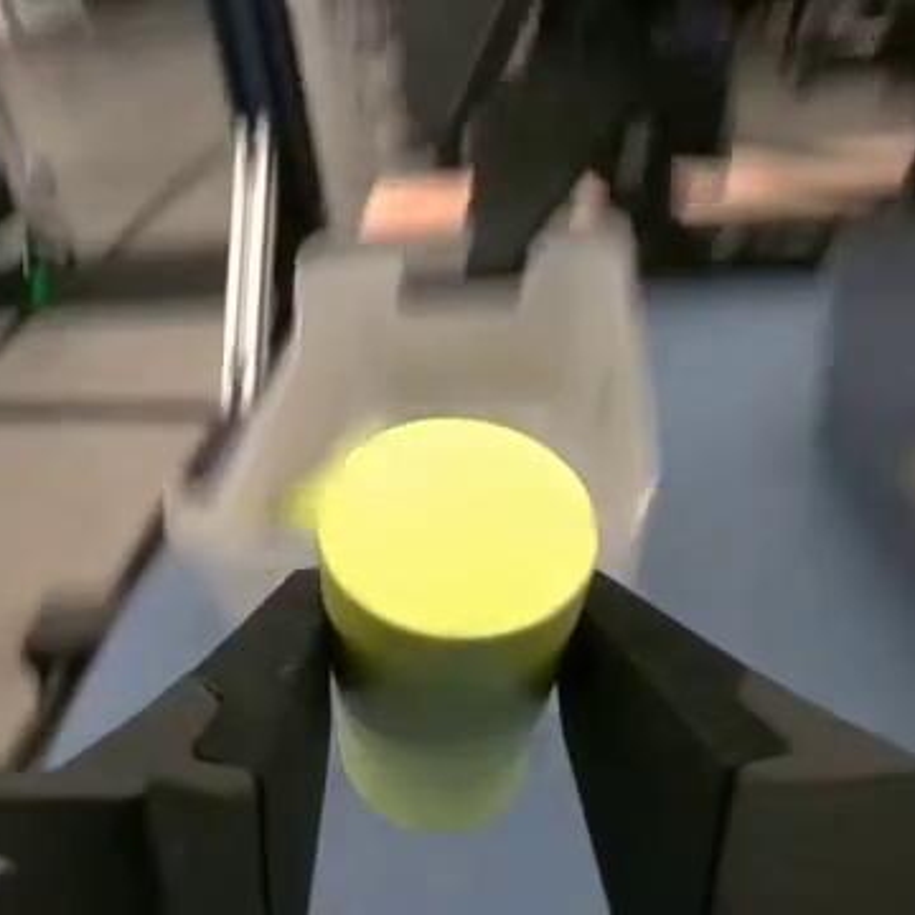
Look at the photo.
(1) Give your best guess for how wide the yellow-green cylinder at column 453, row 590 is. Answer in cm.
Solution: Roughly 2.5 cm
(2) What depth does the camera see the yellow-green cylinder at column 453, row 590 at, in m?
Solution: Roughly 0.081 m
